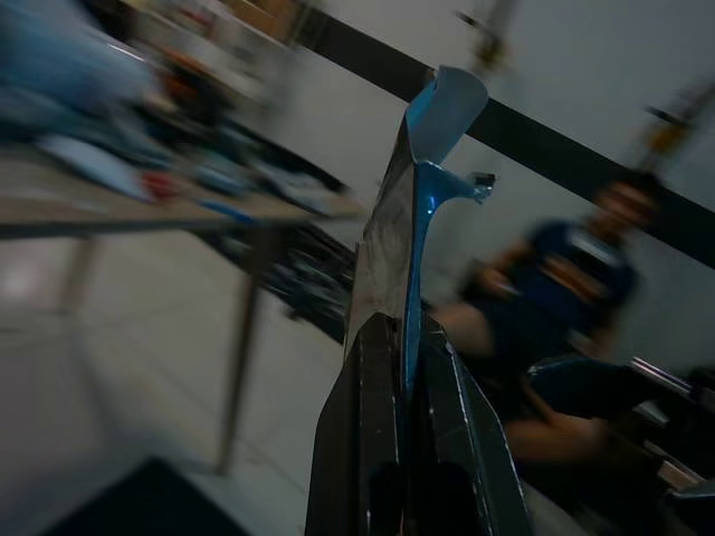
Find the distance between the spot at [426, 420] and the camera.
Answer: Approximately 7.0 cm.
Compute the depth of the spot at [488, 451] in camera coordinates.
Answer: It's 6.8 cm away.
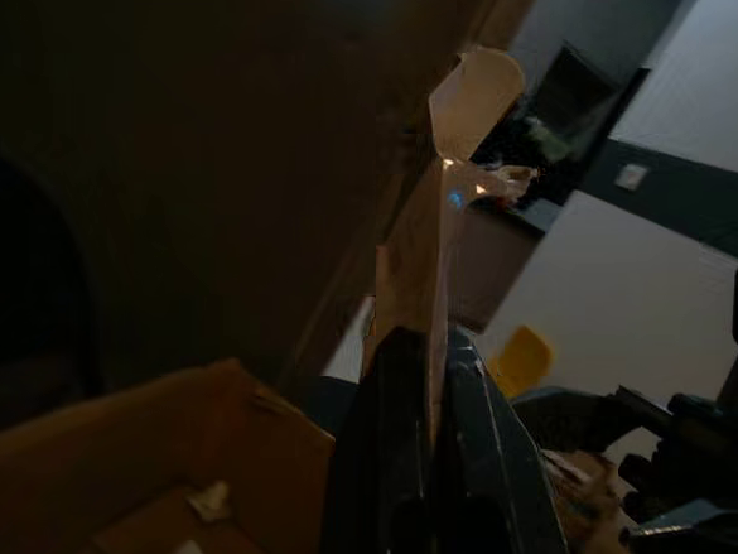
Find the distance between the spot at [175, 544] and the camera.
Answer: Approximately 51.7 cm.
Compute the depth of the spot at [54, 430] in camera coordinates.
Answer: It's 37.3 cm away.
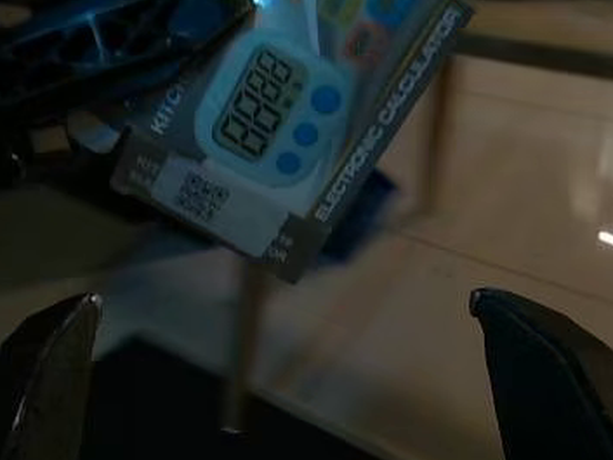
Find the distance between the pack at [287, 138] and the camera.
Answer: Approximately 20.7 cm.
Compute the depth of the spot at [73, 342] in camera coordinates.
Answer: It's 9.2 cm away.
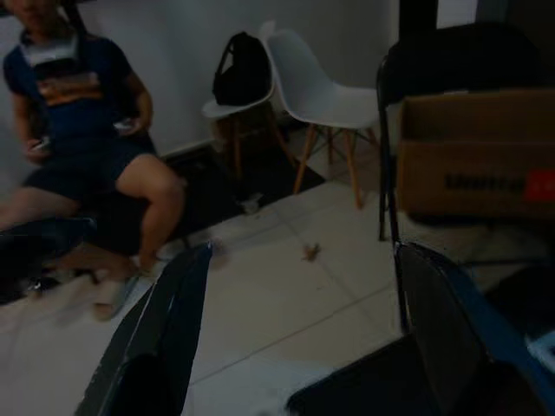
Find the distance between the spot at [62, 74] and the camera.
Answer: Approximately 120.1 cm.
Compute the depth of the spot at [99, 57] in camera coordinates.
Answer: It's 125.8 cm away.
